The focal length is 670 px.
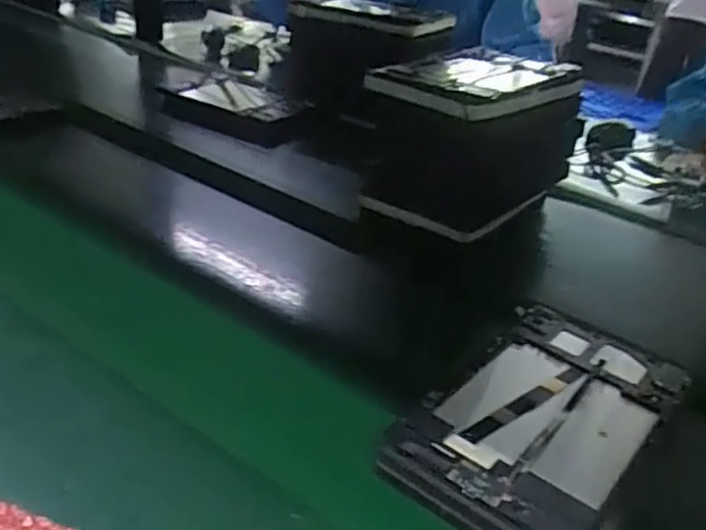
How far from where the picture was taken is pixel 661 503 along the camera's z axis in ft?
1.441

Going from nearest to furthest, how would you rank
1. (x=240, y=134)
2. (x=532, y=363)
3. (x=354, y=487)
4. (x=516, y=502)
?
(x=516, y=502) → (x=354, y=487) → (x=532, y=363) → (x=240, y=134)

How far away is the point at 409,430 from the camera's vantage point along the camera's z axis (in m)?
0.464

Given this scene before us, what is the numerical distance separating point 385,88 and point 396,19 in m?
0.282

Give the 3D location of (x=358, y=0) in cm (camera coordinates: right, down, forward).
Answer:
(1.0, -41.6, 106.7)

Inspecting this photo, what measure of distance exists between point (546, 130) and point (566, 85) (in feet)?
0.216

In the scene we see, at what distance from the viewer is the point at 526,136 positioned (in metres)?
0.731

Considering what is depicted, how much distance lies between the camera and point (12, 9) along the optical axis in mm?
1678

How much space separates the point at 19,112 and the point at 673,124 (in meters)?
1.026

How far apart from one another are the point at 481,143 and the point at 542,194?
129 mm

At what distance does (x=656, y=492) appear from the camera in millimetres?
444

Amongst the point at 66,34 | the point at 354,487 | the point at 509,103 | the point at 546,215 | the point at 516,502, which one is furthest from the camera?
the point at 66,34

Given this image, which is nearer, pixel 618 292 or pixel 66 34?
pixel 618 292

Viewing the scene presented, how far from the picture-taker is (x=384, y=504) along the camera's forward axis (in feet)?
1.448

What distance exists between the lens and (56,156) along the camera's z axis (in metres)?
0.965

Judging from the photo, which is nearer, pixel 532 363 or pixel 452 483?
pixel 452 483

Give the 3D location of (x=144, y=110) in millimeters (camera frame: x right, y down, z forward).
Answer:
(-332, -248, 1109)

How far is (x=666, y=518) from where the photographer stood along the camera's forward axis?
43.2 cm

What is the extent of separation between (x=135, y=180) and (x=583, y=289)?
0.614 metres

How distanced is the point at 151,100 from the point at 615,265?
74.8cm

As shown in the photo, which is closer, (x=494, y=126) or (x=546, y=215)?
(x=494, y=126)

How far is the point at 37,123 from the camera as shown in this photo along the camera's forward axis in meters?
0.982

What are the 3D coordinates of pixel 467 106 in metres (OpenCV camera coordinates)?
(0.111, -0.153, 0.647)
